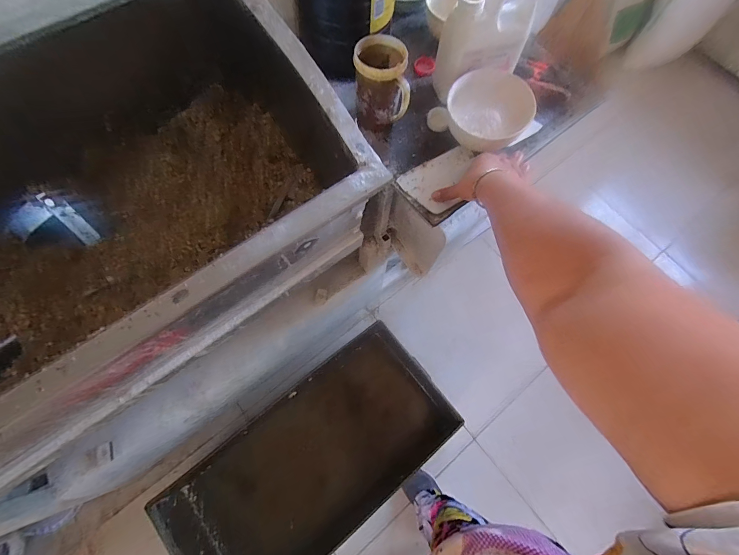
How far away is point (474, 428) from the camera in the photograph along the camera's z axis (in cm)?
120.6

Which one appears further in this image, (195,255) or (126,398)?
(195,255)

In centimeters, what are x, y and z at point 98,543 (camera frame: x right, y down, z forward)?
(-85.6, 83.8, 104.8)

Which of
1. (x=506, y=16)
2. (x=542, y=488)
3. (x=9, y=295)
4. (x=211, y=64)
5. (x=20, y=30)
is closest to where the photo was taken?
(x=20, y=30)

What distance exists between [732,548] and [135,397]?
0.686m

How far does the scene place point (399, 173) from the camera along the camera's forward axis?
59.8cm

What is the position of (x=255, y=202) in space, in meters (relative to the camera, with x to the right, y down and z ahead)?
(-0.215, -0.143, 0.630)

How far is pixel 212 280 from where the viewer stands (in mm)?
354

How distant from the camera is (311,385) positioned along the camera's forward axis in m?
1.230

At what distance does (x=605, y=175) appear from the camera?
203.4 centimetres

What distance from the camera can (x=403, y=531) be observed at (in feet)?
3.561

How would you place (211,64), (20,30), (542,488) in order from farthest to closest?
(542,488) → (211,64) → (20,30)

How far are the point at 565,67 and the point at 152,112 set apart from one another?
2.218 meters

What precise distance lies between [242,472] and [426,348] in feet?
2.515

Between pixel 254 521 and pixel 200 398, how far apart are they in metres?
0.523

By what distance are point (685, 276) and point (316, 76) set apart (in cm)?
186.1

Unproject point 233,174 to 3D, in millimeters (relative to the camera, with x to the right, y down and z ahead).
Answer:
(-260, -197, 636)

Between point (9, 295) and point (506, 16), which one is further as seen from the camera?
point (9, 295)

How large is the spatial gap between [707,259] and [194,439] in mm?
2462

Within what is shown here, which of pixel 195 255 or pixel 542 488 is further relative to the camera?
pixel 542 488

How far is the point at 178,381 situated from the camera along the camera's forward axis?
79.6 cm

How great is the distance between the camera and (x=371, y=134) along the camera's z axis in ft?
2.069

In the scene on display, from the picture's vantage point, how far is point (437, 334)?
128.1 centimetres
